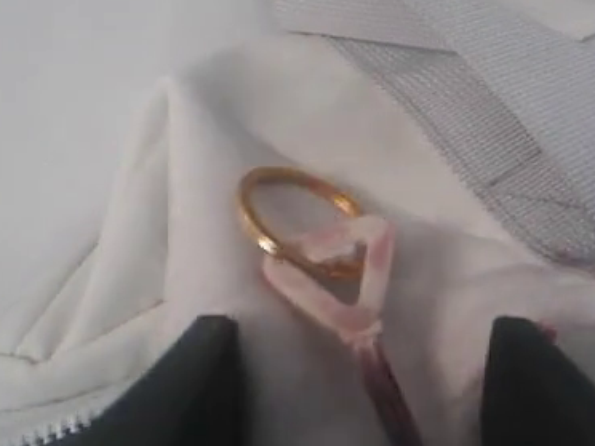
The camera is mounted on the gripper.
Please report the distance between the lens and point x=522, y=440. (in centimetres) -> about 9.9 cm
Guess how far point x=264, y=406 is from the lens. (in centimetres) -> about 11.8 cm
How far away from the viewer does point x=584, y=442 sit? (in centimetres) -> about 8.3 cm
